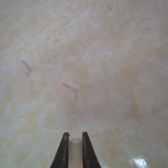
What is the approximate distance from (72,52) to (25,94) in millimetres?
134

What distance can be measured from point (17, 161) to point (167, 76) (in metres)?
0.305

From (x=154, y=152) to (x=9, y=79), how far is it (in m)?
0.305

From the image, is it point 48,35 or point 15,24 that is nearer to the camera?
point 48,35

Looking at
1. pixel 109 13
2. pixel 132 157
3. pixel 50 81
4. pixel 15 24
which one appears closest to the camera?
pixel 132 157

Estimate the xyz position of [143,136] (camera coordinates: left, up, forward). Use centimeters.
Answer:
(-9.3, -7.8, 15.9)

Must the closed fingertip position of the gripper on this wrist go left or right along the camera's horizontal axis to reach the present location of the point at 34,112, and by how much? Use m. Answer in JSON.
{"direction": "left", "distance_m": 0.092}

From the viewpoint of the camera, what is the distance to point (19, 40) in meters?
0.229

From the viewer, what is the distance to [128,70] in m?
0.184

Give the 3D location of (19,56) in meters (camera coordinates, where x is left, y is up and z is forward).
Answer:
(0.160, 0.063, 0.217)

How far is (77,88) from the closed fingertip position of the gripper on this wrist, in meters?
0.102

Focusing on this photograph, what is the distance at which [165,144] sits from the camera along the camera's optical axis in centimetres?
15.4

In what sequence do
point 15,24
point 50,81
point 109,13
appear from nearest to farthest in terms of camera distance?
point 50,81
point 109,13
point 15,24

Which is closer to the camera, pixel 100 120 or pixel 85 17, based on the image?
pixel 100 120

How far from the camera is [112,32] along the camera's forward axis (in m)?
0.206

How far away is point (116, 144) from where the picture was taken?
159 mm

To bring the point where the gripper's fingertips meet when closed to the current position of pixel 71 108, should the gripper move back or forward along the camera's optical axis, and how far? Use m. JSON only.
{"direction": "forward", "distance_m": 0.085}

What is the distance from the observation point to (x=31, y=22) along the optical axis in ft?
0.778

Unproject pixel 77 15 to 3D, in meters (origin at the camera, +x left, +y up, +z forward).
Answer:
(0.017, 0.155, 0.226)

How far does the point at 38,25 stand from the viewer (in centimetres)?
23.2

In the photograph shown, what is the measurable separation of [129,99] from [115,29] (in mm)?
138

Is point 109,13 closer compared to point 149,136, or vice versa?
point 149,136

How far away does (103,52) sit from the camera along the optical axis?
0.197m

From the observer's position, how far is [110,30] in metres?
0.207

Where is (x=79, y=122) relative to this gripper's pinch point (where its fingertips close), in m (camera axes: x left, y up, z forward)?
(-0.001, -0.016, 0.078)

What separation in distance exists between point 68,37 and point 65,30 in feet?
0.070

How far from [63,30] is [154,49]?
19.2 cm
